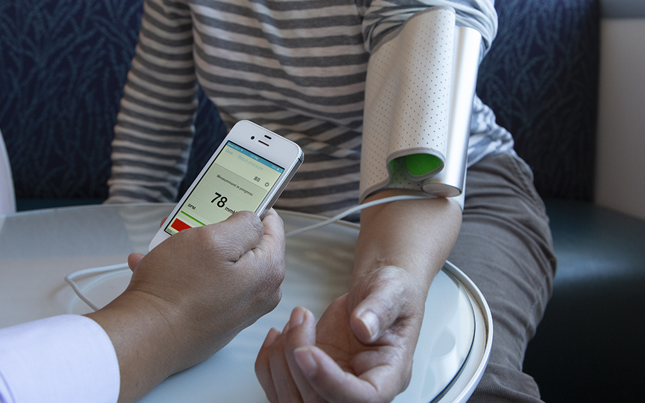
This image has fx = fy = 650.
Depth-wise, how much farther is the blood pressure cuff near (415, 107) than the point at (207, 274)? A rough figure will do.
12 cm
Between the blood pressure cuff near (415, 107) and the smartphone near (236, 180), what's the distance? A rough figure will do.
14 cm
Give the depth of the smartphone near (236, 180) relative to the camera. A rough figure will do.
46 cm
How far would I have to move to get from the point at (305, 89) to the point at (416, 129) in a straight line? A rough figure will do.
20 cm
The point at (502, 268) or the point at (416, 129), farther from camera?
The point at (502, 268)
